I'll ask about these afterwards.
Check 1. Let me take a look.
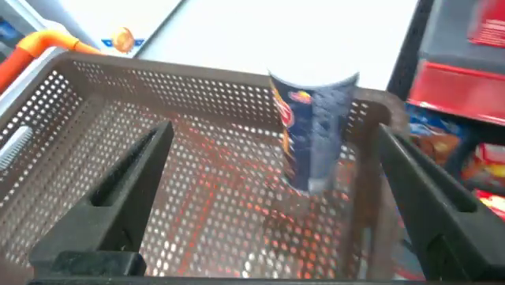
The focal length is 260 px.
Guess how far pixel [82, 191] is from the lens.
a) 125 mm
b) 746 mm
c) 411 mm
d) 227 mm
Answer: c
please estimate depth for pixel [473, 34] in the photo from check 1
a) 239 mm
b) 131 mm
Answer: a
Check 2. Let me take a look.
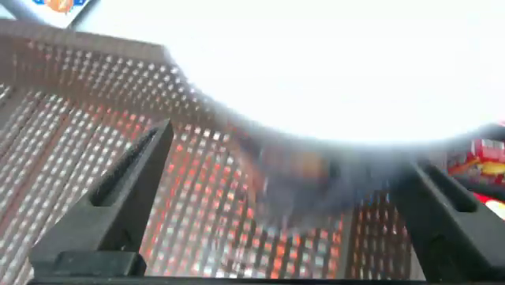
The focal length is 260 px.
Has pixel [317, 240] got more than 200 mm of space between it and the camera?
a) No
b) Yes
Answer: b
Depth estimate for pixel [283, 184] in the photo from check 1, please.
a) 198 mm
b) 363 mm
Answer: b
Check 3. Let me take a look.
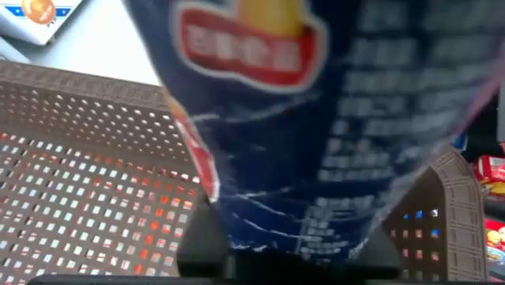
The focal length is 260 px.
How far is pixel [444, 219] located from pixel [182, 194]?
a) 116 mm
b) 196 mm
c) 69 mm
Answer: b
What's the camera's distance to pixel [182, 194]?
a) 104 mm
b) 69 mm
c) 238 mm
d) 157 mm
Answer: c
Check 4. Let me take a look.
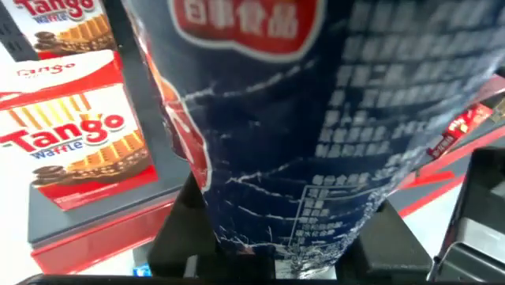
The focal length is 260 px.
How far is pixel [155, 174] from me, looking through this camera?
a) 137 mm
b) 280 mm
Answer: b
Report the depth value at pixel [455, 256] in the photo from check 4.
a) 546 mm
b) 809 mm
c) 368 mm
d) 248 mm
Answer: c
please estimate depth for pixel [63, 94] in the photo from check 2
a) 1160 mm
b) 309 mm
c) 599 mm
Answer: b
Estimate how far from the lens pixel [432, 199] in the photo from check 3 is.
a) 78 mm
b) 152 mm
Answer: b
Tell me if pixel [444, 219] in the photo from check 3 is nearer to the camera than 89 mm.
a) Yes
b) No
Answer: b
